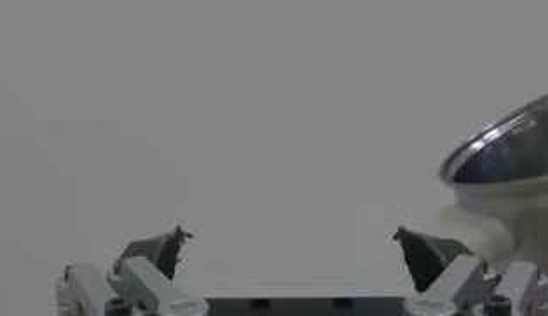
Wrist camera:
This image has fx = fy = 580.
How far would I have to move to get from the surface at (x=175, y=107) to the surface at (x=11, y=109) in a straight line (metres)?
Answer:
About 0.174 m
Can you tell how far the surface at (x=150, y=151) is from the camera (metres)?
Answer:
About 0.625 m
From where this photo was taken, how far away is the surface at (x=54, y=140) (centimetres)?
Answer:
About 61.2 cm
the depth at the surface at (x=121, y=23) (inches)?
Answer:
About 24.0 in
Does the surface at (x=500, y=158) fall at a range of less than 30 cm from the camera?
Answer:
No
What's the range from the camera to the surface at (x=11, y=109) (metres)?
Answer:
About 0.604 m
